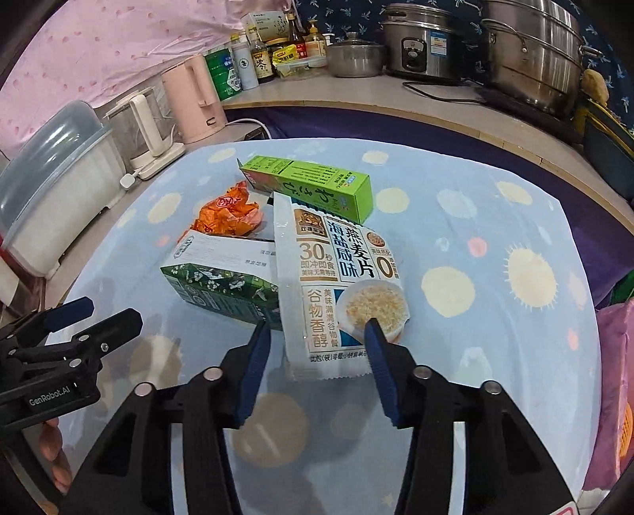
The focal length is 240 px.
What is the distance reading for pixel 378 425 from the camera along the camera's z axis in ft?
0.404

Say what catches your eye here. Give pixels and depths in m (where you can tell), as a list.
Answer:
- pink bag (618, 396)
- long green box (313, 184): 0.206 m
- crumpled orange wrapper (230, 214): 0.211 m
- white oat-flake packet (341, 285): 0.135 m

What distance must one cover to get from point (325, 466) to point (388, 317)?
0.101 metres

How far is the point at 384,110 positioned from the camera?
1.198 feet

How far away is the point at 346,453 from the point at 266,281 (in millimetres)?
116

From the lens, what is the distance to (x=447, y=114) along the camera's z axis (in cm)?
32.8

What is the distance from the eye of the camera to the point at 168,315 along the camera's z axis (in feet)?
0.612

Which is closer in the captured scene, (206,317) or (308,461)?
(308,461)

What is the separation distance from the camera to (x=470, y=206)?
0.714ft

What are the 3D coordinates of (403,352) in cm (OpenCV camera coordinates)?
(3.4, 3.4, 9.0)

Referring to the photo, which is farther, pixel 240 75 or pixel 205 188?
pixel 240 75

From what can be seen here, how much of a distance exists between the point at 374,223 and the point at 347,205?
3.3 cm

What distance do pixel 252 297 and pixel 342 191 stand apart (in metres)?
0.111

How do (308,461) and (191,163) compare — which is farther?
(191,163)

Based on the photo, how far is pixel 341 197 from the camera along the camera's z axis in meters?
0.197

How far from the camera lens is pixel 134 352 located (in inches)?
6.51

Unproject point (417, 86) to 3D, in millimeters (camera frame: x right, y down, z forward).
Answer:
(250, -458, 463)

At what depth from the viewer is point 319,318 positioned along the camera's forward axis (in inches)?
4.74
